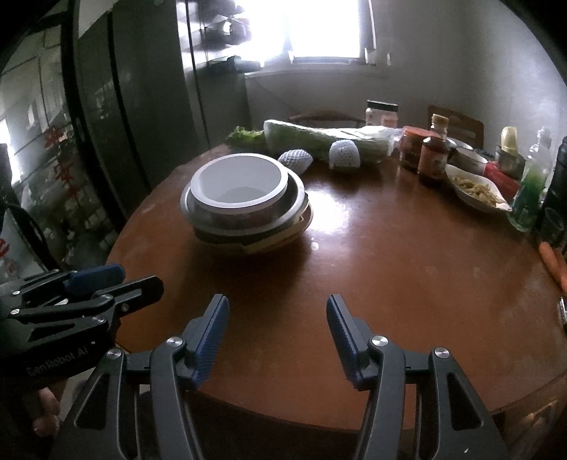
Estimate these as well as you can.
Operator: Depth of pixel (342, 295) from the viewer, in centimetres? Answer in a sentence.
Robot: The depth of pixel (342, 295) is 21.4 centimetres.
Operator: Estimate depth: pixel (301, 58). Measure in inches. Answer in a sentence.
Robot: The camera sees pixel (301, 58) at a depth of 41.4 inches.
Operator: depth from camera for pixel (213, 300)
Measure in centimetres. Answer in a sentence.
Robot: Pixel (213, 300) appears at a camera distance of 11.0 centimetres.
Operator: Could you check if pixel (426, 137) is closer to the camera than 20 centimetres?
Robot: no
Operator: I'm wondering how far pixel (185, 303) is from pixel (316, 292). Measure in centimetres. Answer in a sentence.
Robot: The distance separating pixel (316, 292) and pixel (185, 303) is roughly 14.3 centimetres.
